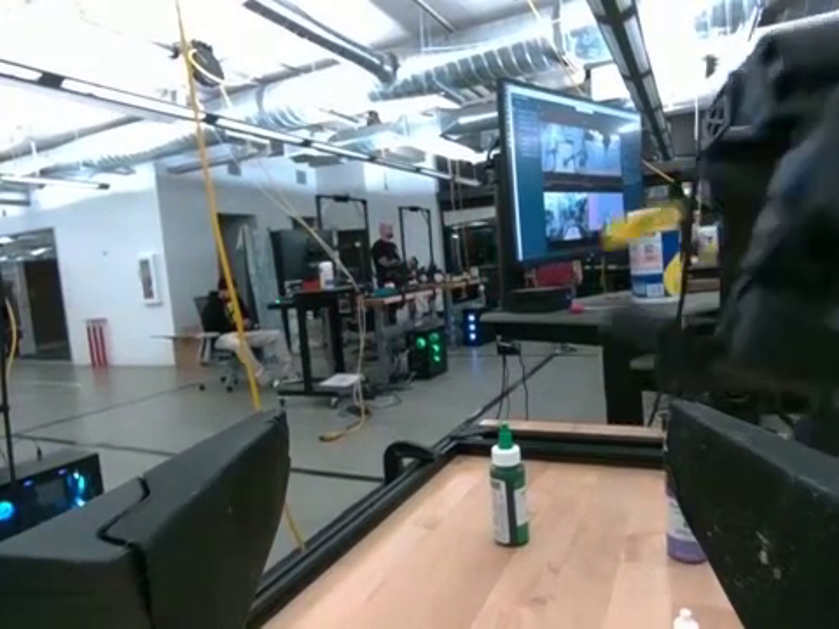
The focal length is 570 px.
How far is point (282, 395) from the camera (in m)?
4.753
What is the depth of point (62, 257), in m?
6.015
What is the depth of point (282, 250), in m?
4.666
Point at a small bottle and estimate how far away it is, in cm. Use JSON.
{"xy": [507, 470], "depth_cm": 55.0}
